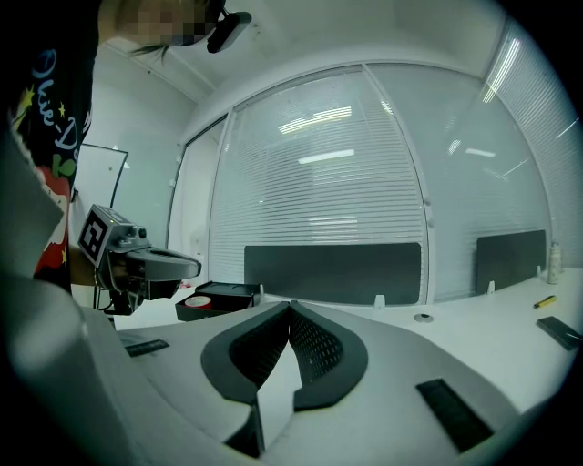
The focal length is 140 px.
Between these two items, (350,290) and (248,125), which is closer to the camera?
(350,290)

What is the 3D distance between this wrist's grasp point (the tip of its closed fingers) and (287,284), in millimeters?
512

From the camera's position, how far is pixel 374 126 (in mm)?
532

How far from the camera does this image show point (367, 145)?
542 millimetres

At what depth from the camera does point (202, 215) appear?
1200mm

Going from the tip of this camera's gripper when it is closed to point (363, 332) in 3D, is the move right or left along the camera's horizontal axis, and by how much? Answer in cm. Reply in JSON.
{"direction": "right", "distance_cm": 4.4}

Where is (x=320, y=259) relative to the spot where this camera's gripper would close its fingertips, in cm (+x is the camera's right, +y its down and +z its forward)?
(12.6, 6.1, 43.5)

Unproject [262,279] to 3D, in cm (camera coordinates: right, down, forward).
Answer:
(-13.5, 23.4, 63.7)

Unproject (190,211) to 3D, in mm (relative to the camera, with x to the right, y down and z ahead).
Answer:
(-1066, -214, 1274)

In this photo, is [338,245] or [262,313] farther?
[338,245]

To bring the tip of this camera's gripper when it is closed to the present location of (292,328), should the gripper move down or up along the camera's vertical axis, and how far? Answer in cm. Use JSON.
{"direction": "down", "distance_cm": 2.4}

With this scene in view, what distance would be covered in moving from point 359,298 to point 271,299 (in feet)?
1.222

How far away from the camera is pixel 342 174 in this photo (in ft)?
1.904

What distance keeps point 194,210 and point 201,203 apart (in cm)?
15.4

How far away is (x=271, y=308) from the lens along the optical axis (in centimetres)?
9.6

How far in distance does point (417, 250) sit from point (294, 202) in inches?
22.06

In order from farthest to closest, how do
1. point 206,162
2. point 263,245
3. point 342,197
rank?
1. point 206,162
2. point 263,245
3. point 342,197

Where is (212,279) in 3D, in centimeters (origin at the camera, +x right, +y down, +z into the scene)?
(-52.5, 32.6, 82.7)

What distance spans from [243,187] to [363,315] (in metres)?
0.887

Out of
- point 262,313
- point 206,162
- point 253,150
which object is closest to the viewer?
point 262,313

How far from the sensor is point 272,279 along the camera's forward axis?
2.021 ft

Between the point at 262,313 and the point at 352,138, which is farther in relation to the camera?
the point at 352,138

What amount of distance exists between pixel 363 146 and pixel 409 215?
38.1cm

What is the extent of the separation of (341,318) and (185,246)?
173.1cm

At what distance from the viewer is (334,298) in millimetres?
501

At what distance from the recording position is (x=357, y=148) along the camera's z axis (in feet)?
1.843

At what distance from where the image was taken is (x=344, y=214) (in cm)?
55.8
